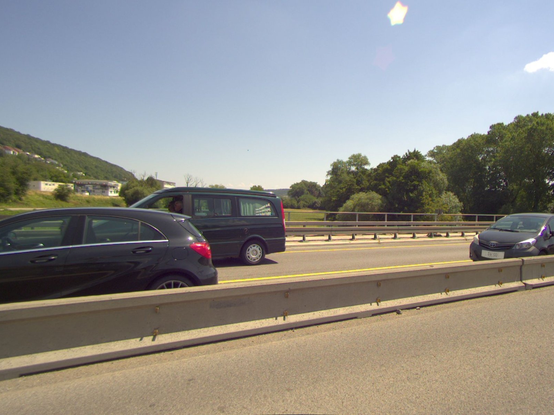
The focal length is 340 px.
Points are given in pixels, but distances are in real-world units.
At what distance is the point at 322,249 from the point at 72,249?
28.6 feet

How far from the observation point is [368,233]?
17046 millimetres

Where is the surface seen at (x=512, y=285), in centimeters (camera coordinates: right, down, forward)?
(458, 146, 633)

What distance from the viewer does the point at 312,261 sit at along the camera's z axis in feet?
30.2

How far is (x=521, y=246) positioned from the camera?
8296 millimetres

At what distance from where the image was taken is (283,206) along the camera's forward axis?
9.38 metres

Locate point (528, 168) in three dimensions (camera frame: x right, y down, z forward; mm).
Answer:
(59032, -8743, 76021)

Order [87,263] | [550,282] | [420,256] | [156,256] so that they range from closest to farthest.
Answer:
[87,263] → [156,256] → [550,282] → [420,256]

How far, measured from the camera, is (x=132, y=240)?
4.20 meters

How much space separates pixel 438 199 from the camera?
2553 inches

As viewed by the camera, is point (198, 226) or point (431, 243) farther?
point (431, 243)

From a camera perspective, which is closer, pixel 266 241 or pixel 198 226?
pixel 198 226

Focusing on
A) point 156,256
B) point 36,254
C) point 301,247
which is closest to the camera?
point 36,254

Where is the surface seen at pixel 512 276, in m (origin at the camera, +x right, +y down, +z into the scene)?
(4.61, 1.29, 6.35)

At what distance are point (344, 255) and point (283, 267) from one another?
281 cm

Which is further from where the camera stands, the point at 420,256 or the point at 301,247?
the point at 301,247

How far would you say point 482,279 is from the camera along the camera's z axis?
6042mm

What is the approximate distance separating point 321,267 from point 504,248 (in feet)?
16.0

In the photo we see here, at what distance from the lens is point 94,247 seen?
13.4 feet

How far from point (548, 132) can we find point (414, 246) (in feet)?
273

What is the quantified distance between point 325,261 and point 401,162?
70495mm

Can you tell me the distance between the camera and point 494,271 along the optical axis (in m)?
6.18

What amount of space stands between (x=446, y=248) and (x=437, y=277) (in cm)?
809
